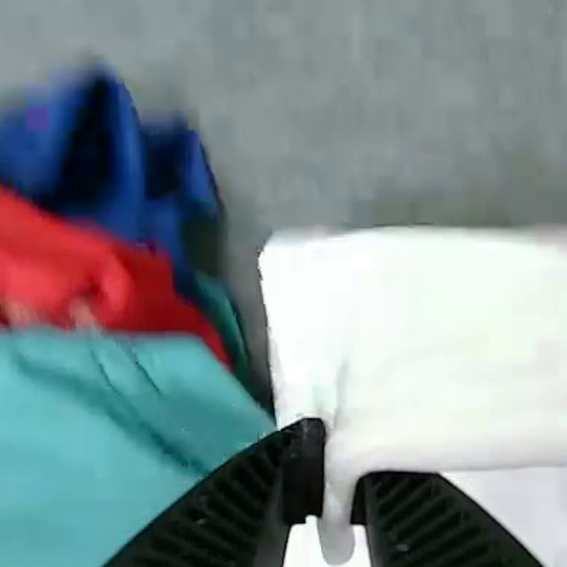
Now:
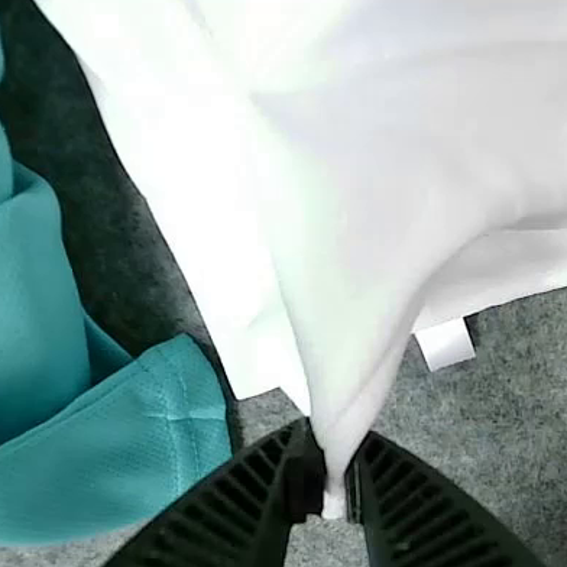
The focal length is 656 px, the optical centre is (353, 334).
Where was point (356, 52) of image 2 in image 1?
out of view
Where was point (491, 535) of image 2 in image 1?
on the gripper
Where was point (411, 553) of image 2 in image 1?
on the gripper
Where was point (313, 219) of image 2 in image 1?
out of view
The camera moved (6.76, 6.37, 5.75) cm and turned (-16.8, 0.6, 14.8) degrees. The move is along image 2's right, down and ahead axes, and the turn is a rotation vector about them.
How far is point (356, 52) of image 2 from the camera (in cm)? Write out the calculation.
Same point in image 1: out of view, so can't triangulate
Depth by eye ≈ 14.9 cm
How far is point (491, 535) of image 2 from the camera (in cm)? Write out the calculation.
Same point in image 1: it moves with the camera, so can't triangulate
Depth by eye ≈ 9.6 cm
